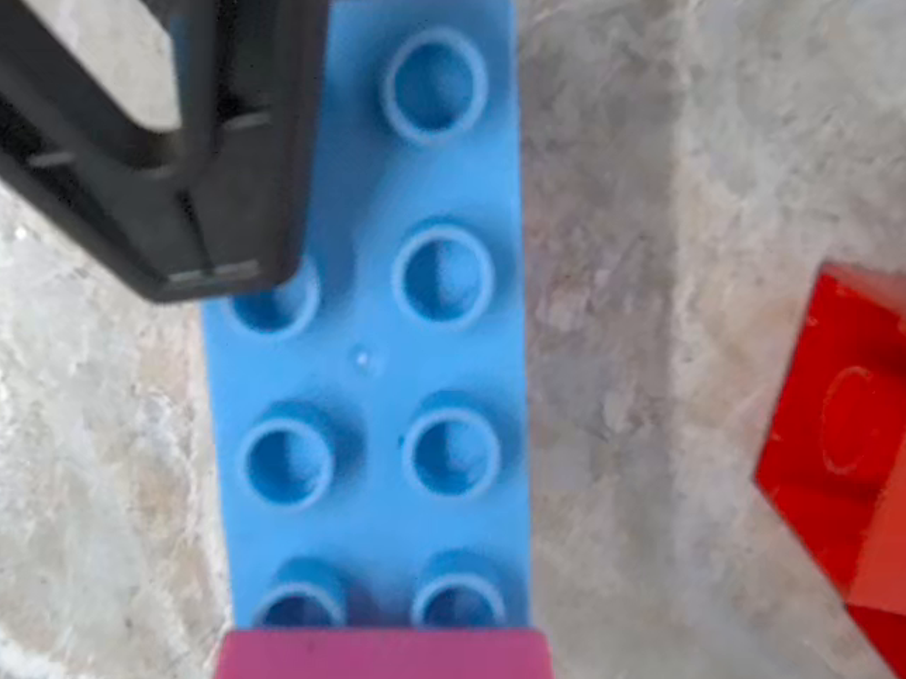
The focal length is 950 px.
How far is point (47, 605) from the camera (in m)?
0.146
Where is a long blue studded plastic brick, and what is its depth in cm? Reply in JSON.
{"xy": [373, 363], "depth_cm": 9.2}
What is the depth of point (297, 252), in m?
0.082
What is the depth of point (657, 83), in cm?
12.3
